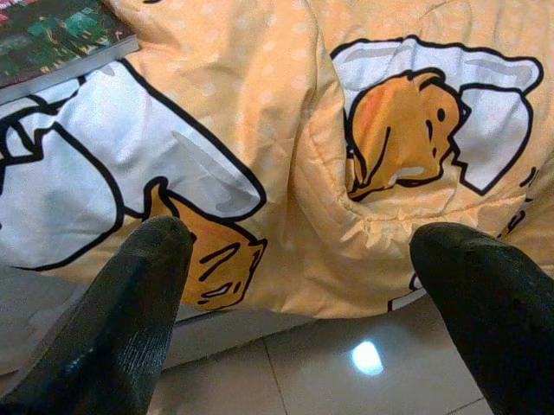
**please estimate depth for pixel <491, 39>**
35.9 centimetres

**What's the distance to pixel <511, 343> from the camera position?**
6.7 centimetres

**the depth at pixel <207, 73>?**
26.9 centimetres

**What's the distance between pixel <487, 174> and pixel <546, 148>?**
6.2 centimetres

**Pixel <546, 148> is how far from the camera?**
36.2 centimetres

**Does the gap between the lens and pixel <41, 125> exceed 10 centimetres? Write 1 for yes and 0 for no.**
1

